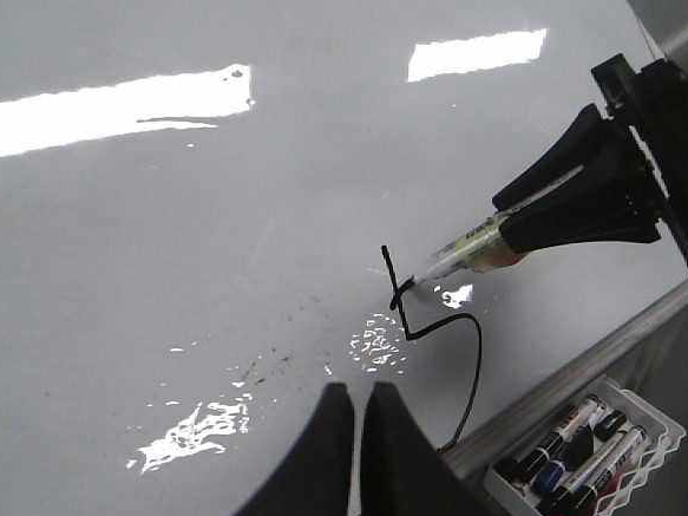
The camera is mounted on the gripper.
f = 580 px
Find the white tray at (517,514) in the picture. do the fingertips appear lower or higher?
The fingertips are higher in the picture.

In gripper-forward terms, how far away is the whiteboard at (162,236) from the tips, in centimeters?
Estimated 16.4 cm.

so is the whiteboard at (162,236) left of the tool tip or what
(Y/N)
Y

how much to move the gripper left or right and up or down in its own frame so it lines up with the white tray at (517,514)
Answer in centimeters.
In gripper coordinates, pointing the fingers straight at the white tray at (517,514) calls for a shift of 13.7 cm to the right and 30.6 cm down.

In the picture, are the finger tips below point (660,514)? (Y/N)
N.

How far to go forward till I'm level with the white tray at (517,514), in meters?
Around 0.294 m to go.

